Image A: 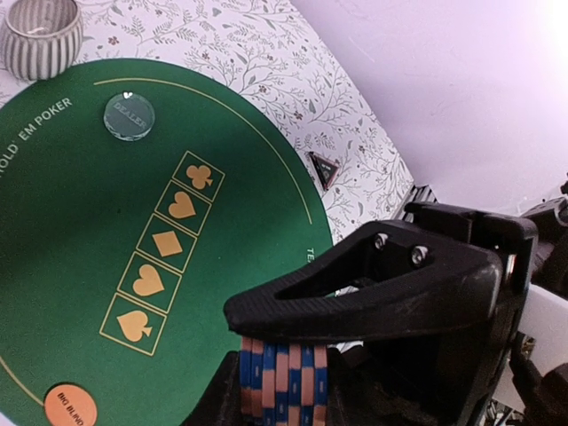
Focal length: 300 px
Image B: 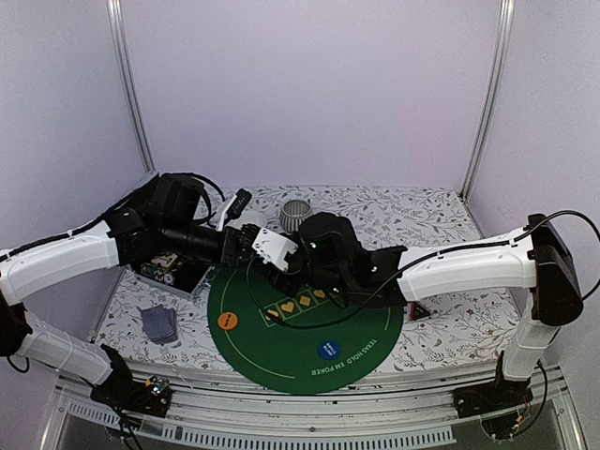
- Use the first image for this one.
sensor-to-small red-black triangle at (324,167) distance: 48 centimetres
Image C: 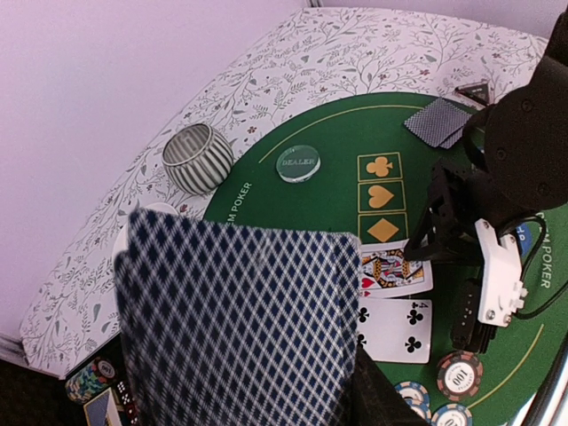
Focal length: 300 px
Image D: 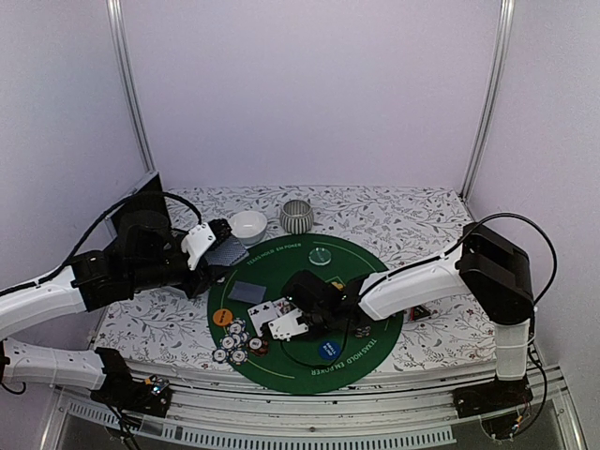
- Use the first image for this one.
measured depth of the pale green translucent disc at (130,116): 30 centimetres
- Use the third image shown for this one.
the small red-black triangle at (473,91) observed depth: 38 centimetres
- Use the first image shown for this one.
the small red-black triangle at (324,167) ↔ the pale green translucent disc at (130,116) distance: 30 centimetres
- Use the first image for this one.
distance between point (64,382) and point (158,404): 9 centimetres
